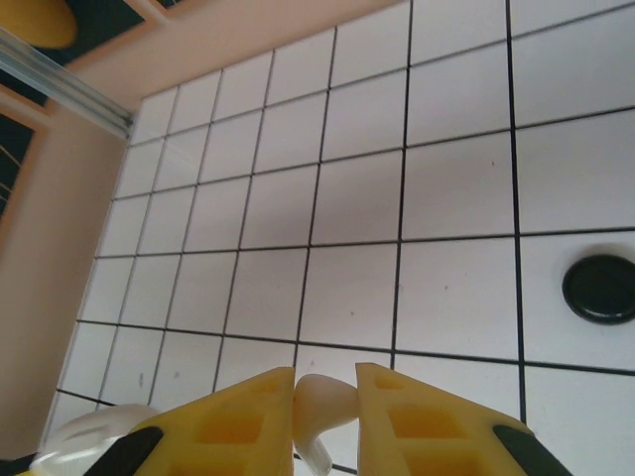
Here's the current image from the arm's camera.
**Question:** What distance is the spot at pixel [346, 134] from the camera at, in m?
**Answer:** 0.441 metres

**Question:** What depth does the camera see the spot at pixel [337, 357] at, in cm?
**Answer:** 36.3 centimetres

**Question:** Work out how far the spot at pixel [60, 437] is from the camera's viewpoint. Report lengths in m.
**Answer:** 0.126 metres

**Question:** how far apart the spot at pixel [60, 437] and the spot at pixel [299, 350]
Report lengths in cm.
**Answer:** 27.1 centimetres

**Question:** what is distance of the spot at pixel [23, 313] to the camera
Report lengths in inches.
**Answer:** 23.5 inches

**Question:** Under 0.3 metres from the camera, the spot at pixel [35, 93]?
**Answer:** No

